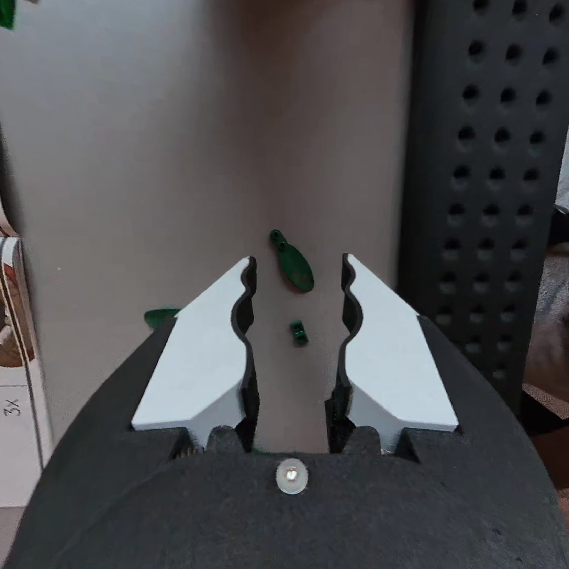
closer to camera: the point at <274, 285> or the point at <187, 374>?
The point at <187, 374>

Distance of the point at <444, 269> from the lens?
17.1 cm

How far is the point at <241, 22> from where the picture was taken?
15.7 cm

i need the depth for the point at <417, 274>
17.5 cm

